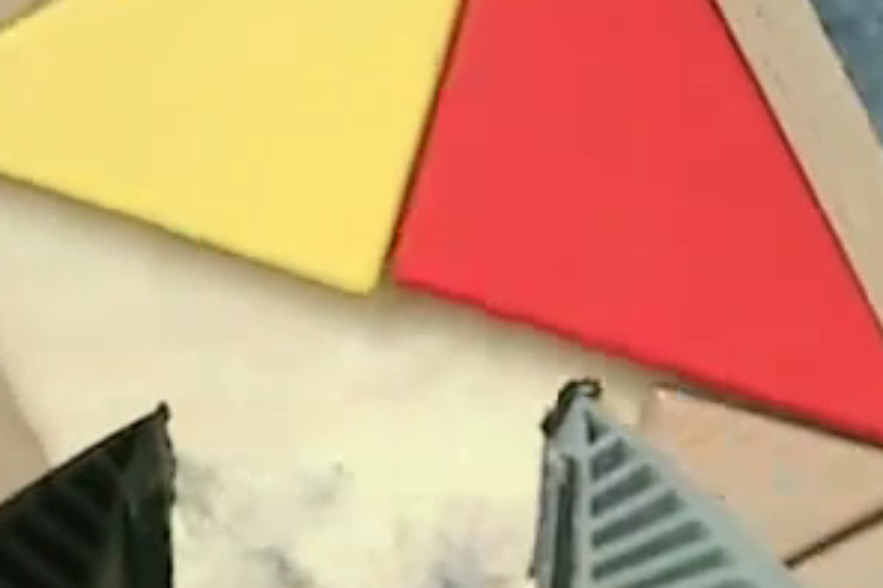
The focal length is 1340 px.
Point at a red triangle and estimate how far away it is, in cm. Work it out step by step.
Pixel: (616, 198)
Opposite edges: (395, 263), (754, 80)
Apparent span = √((754 − 395)² + (263 − 80)²) = 403 px
Actual span ≈ 4.7 cm
Distance = focal length × actual span ÷ apparent span = 1340 × 4.7 ÷ 403 = 15.6 cm
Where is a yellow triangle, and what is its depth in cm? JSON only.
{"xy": [231, 85], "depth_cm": 16.5}
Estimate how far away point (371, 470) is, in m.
0.17
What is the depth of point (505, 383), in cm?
17.1
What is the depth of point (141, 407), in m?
0.18
